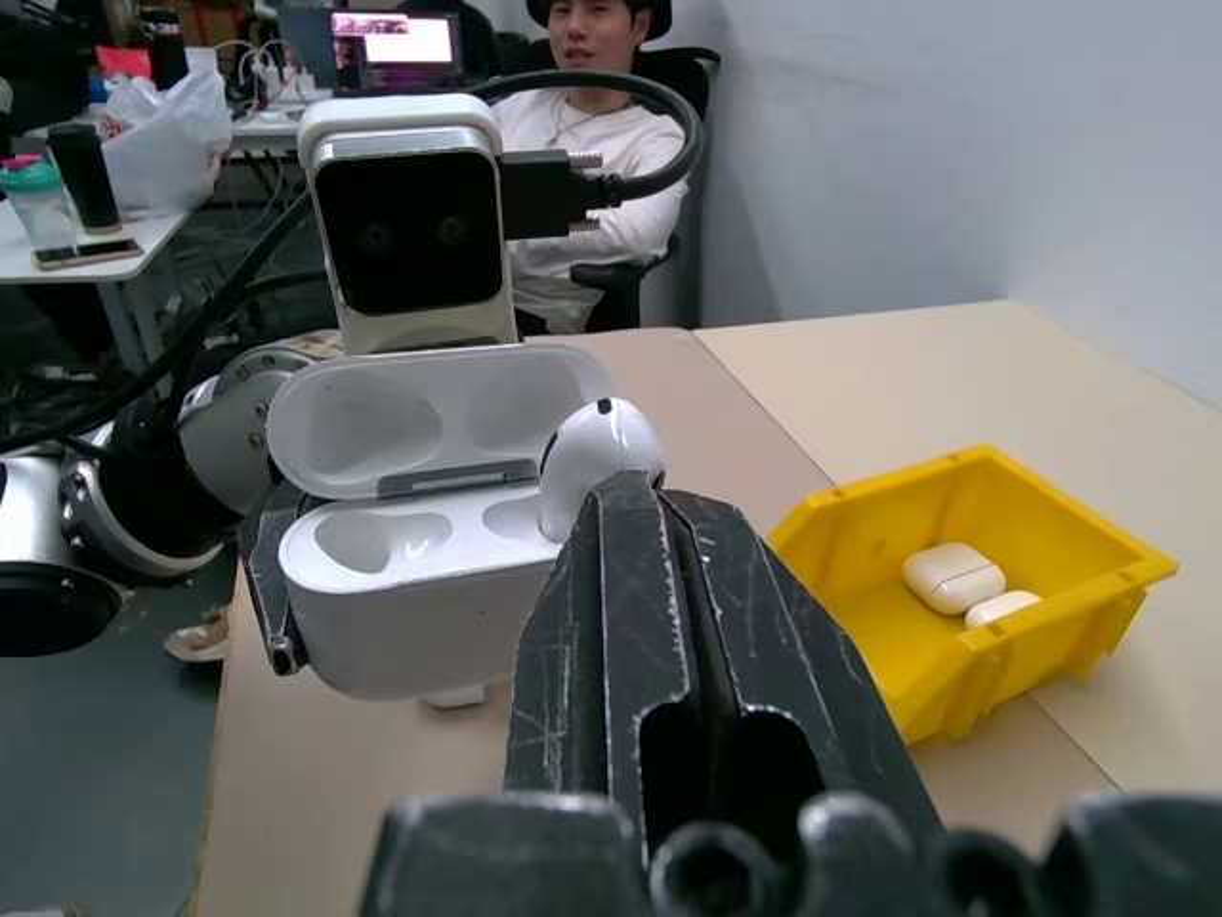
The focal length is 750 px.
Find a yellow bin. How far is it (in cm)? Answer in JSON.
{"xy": [944, 673], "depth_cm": 29.7}
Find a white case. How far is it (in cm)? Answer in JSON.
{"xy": [413, 577], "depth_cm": 10.5}
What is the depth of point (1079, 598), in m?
0.320
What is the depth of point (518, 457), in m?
0.131
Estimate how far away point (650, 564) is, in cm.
7.0
